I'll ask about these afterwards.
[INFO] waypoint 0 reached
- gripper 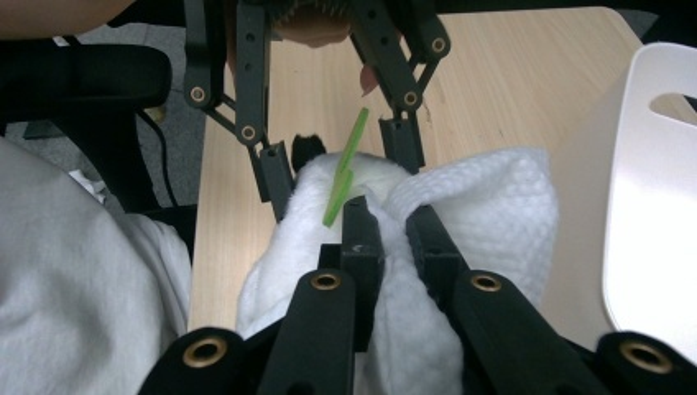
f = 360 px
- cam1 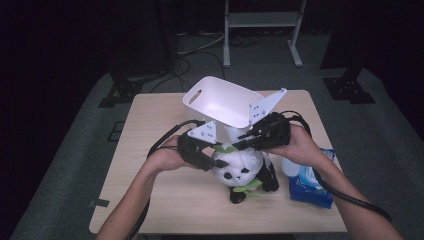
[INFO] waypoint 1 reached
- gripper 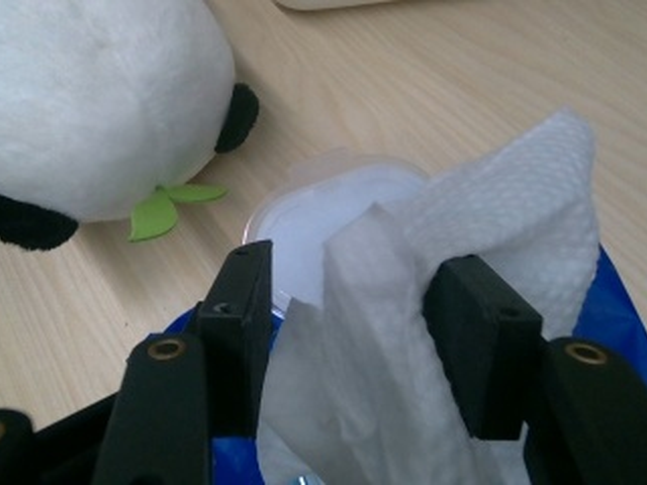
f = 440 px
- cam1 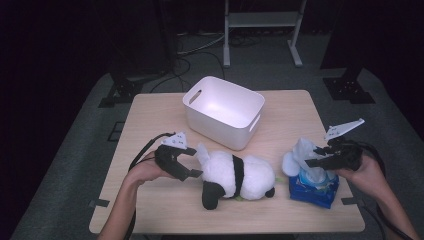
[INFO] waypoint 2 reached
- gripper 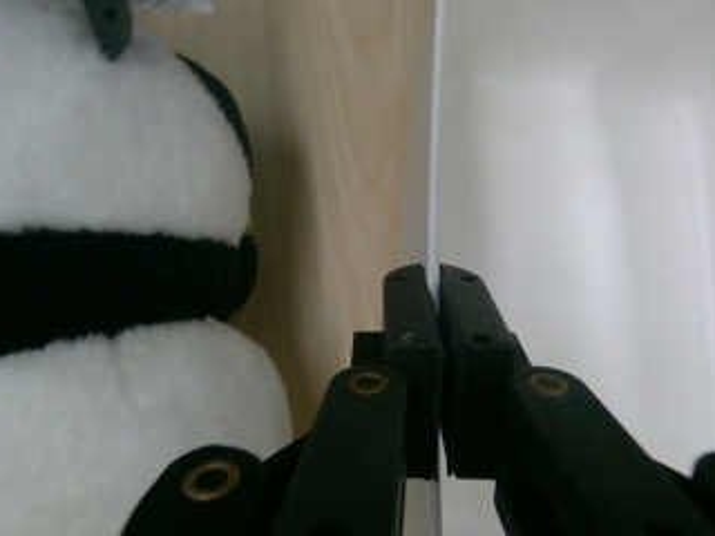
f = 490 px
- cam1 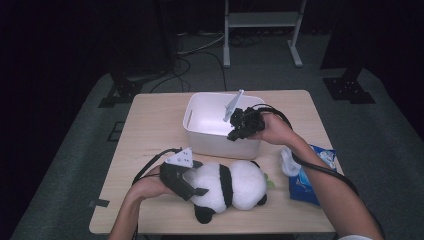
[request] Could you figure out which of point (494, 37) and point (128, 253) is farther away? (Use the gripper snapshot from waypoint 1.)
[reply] Point (494, 37)
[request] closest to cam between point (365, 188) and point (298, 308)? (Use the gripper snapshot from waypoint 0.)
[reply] Point (298, 308)
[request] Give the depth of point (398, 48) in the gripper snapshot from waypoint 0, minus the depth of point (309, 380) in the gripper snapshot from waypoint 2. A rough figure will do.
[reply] -0.10 m
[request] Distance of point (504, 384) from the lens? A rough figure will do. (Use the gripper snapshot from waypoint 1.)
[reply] 0.07 m
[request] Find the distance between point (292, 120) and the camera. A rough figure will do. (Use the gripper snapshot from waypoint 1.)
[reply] 0.26 m
